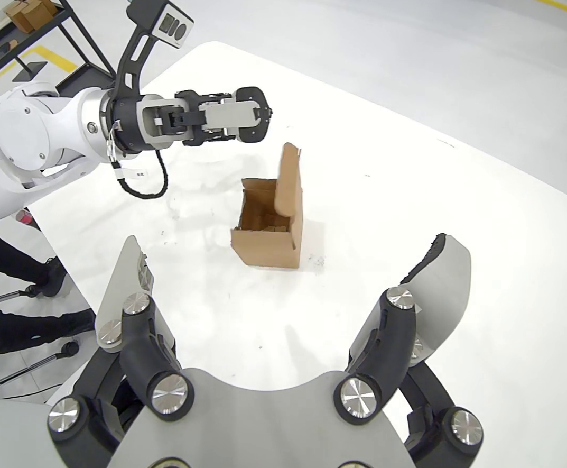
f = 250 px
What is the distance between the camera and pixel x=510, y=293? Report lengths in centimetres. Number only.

32.7

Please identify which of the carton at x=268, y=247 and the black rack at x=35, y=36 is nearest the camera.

carton

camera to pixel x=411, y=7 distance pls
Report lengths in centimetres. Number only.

166.8

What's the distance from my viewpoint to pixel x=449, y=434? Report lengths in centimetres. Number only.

6.7

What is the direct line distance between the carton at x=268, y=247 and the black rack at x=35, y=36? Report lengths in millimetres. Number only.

1358

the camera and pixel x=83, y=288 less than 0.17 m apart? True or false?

False

